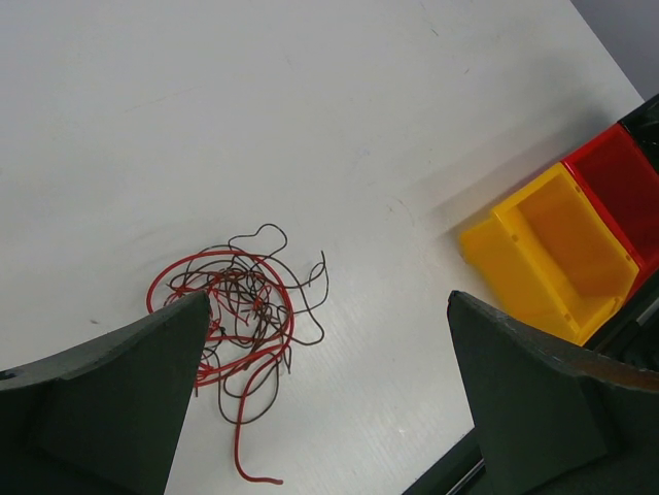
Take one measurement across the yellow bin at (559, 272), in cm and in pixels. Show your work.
True span ≈ 13.2 cm
Opposite edges: (502, 302), (605, 226)
Span in the image = √((605 - 502)² + (302 - 226)²) = 128 px
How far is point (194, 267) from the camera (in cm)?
36.9
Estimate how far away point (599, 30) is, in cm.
67.8
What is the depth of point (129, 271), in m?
0.352
